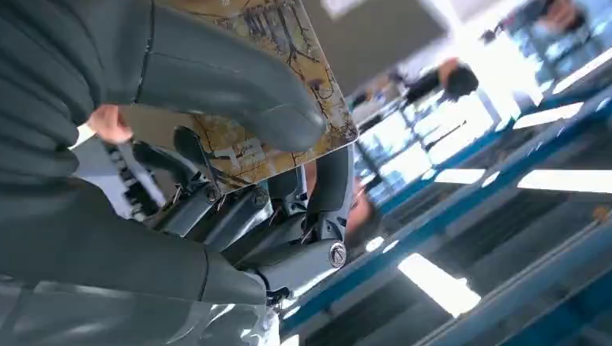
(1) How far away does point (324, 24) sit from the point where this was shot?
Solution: 0.37 meters from the camera.
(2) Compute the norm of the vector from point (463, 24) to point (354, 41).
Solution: Roughly 0.23 meters.
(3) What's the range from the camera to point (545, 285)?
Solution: The camera is 2.02 meters from point (545, 285).
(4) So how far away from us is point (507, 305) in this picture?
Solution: Its depth is about 2.04 meters.
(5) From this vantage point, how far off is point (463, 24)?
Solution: That's 0.49 meters.
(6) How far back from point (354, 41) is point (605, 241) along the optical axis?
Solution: 1.63 meters.
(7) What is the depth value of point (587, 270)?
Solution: The depth is 1.99 meters.
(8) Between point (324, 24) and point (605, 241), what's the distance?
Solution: Somewhere around 2.49 meters.
